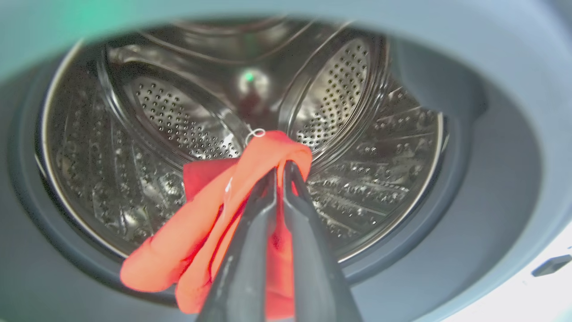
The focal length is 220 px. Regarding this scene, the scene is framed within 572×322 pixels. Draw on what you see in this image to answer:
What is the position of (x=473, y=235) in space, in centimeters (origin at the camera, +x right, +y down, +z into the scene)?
(14.3, 6.0, 16.2)

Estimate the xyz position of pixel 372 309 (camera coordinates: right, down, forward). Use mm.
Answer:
(90, 158, 223)

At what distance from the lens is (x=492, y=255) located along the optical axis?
143 mm

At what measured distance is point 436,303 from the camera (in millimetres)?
181

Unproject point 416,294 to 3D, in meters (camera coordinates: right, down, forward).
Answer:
(0.122, 0.128, 0.200)

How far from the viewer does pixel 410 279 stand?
8.36 inches

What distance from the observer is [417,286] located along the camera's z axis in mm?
202

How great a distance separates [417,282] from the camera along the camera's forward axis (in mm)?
204

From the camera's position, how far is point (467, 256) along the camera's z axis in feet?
0.542

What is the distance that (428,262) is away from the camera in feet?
0.664

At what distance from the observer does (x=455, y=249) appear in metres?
0.178

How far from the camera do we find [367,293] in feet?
0.786
